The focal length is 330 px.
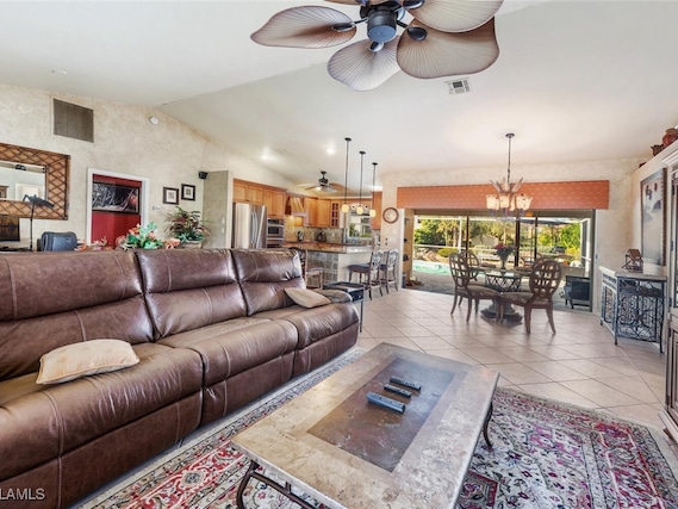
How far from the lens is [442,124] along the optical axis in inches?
190

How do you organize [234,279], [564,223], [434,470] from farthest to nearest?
1. [564,223]
2. [234,279]
3. [434,470]

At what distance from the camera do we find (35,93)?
14.9ft

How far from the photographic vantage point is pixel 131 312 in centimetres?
214

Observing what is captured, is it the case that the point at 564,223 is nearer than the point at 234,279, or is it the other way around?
the point at 234,279

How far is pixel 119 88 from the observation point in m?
4.64

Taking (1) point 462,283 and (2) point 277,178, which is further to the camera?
(2) point 277,178

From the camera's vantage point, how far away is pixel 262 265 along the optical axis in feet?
10.5

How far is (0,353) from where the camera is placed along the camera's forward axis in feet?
5.18

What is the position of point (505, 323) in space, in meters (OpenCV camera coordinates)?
(2.33, 0.96, 4.53)

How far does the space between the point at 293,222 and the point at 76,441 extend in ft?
27.7

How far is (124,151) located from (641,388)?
7322 millimetres

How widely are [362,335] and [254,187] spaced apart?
16.4 feet

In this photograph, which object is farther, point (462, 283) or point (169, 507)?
point (462, 283)

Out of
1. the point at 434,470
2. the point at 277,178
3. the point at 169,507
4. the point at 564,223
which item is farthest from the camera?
the point at 277,178

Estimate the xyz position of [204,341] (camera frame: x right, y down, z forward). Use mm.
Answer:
(-828, 536, 2032)

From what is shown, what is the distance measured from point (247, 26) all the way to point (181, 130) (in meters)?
4.22

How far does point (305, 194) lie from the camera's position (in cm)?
966

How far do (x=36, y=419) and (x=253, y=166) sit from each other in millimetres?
7341

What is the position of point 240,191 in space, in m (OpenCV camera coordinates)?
(-2.16, -1.39, 7.22)

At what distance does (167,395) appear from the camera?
5.46 feet

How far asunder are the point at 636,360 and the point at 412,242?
4968 mm

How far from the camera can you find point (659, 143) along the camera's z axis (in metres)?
4.49
